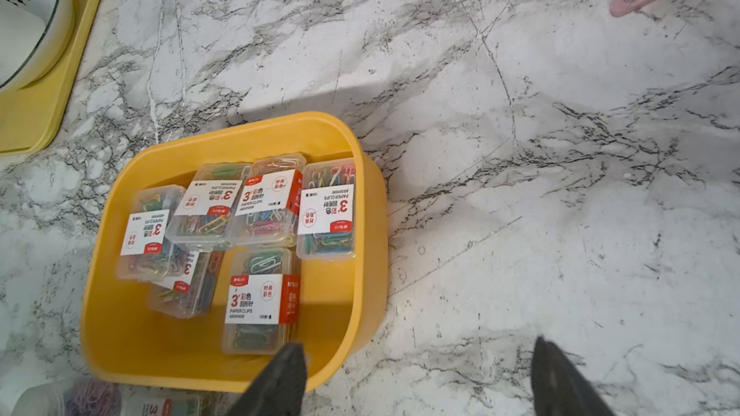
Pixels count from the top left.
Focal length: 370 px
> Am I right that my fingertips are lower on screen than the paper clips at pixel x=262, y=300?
yes
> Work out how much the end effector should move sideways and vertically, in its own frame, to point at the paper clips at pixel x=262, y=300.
11.8 centimeters to the left; 12.6 centimeters down
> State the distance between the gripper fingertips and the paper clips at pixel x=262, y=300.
~22.2 centimeters
